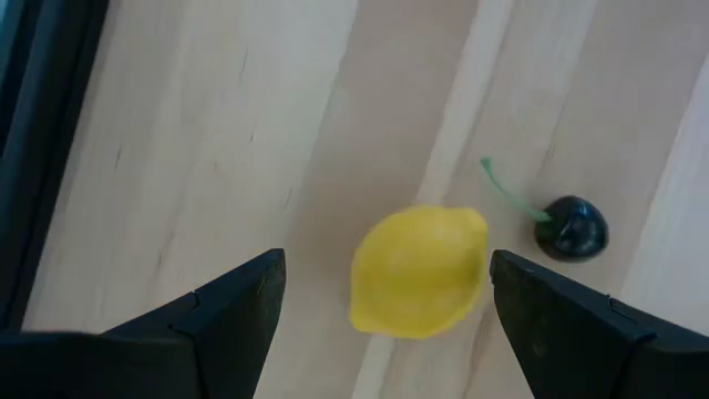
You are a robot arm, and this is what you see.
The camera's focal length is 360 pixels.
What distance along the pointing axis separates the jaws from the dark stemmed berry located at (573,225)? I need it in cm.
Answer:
3.1
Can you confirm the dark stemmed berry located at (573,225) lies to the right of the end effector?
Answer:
Yep.
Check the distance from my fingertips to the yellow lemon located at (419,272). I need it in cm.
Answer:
1.4
